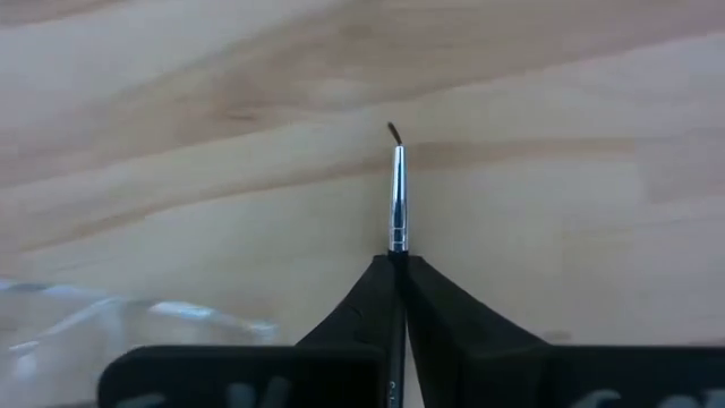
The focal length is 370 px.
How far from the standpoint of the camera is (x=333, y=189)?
11.3 centimetres

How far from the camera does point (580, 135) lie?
0.333 feet

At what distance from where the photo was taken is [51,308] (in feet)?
0.44

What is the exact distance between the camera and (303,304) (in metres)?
0.12

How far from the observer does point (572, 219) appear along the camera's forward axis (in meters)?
0.11

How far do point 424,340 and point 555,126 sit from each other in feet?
0.23

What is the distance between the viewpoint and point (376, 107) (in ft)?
0.35

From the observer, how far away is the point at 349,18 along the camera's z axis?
0.10 metres

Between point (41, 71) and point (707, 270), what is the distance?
0.694ft

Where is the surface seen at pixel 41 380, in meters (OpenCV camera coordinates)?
(-0.123, 0.067, 0.140)

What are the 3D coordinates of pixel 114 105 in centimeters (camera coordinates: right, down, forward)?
(-8.0, -3.2, 11.7)

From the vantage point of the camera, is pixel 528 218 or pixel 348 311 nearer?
pixel 348 311

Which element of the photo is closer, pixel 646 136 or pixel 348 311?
pixel 348 311

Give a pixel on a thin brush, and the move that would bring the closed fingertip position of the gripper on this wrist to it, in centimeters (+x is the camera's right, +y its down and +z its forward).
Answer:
(395, 204), offset (-0.1, -1.9, 0.1)

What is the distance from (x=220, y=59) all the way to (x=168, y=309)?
0.282 feet

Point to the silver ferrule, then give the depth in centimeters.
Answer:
(395, 246), 11.0 centimeters

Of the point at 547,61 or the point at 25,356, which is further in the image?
the point at 25,356

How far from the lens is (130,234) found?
4.90 inches

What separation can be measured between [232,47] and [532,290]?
0.381 feet
